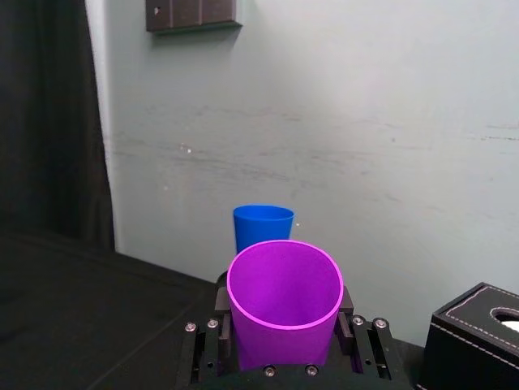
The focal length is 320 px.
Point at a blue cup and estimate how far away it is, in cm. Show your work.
Position in the image: (258, 223)
Edge pixels: (235, 229), (291, 225)
Span in pixels = √((291 − 235)² + (229 − 225)²) = 56 px
Real span ≈ 5.5 cm
Depth = focal length × real span ÷ span in pixels = 320 × 5.5 ÷ 56 = 31.4 cm
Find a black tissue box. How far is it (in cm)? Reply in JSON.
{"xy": [471, 353], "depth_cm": 28.7}
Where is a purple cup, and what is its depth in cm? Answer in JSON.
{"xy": [285, 288], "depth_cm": 17.1}
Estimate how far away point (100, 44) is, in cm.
91.3
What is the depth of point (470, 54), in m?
0.543
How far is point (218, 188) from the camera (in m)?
0.840
